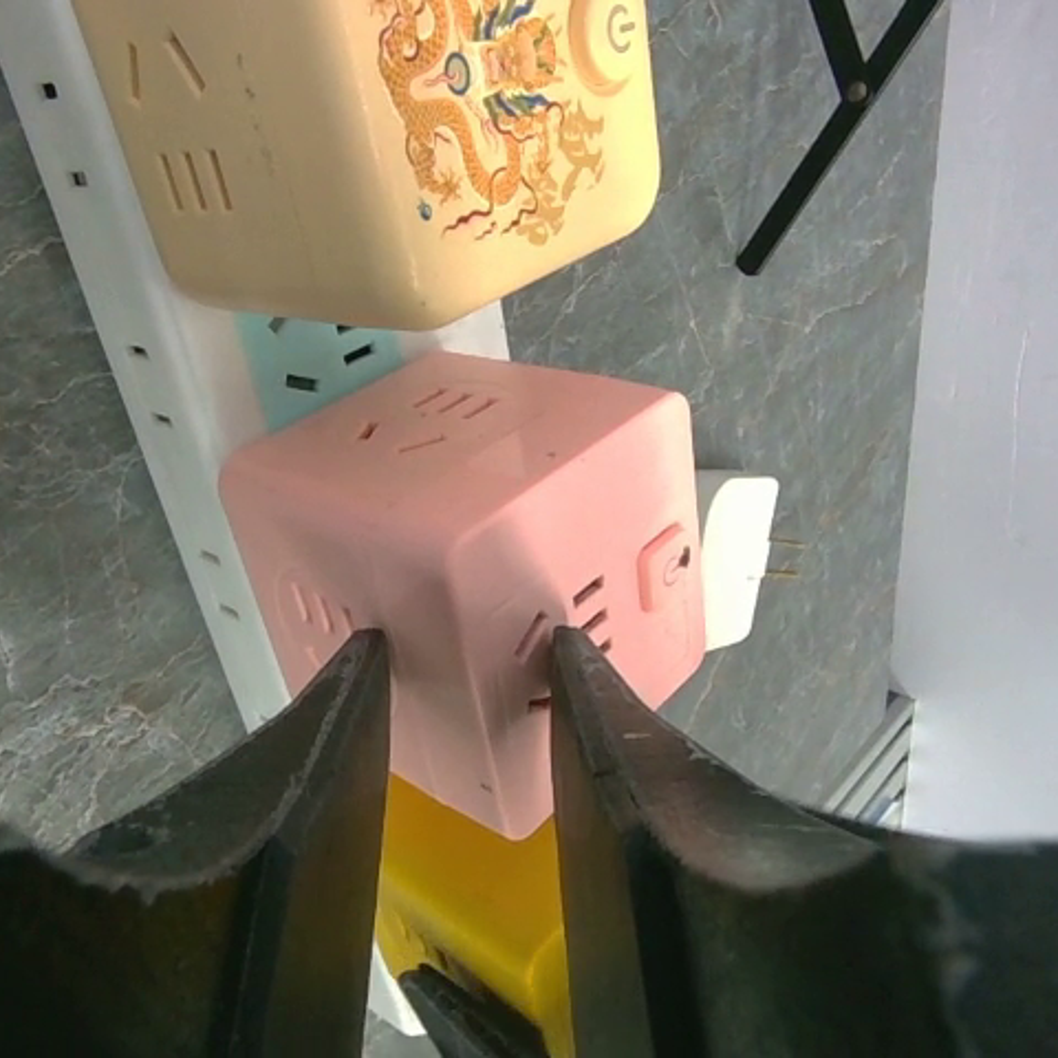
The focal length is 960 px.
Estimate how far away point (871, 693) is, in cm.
55.1
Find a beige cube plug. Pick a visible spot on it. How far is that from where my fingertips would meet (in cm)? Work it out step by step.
Where the fingertips would meet: pixel (465, 651), depth ~ 14.9 cm
Beige cube plug: pixel (395, 148), depth ~ 11.1 cm
Ahead = object depth - fingertip depth = 11.1 - 14.9 = -3.8 cm
Right of the fingertips ~ -0.8 cm
Down from the fingertips ~ -6.3 cm
Total distance = sqrt(ahead**2 + right**2 + down**2) = sqrt((-3.8)**2 + (-0.8)**2 + (-6.3)**2) = 7.4 cm
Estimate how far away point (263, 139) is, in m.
0.119
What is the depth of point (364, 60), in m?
0.106
